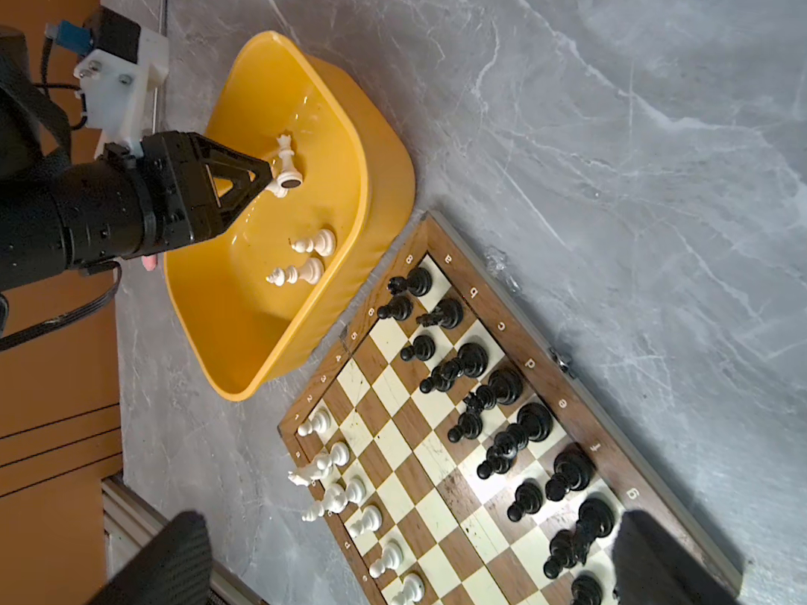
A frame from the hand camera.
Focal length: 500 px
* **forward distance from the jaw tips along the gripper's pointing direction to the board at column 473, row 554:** 14.0 cm
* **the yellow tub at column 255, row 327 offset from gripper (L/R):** 13.6 cm left
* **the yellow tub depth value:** 45.5 cm
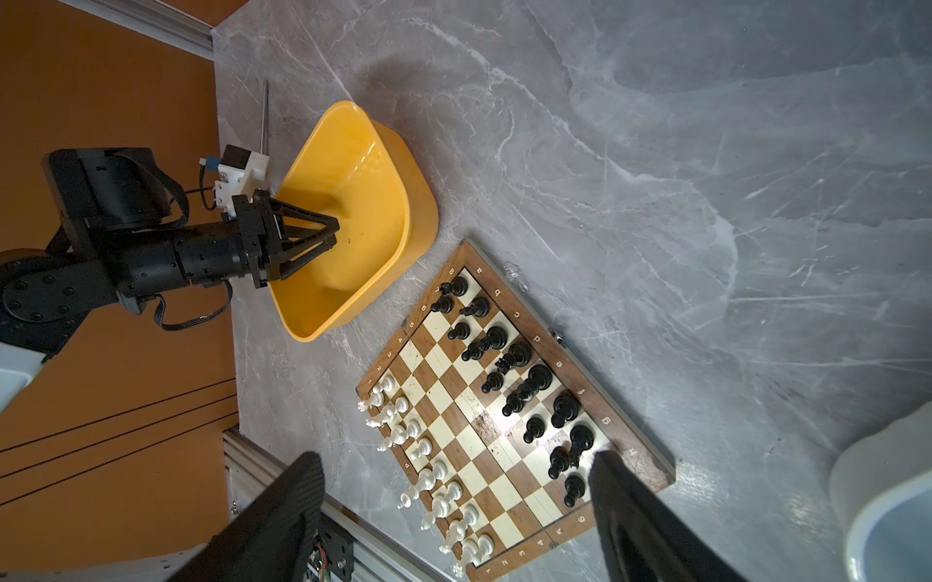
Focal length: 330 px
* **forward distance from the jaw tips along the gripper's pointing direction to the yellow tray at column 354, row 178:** 34.8 cm
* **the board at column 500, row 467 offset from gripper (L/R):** 4.5 cm right
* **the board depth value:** 30.8 cm
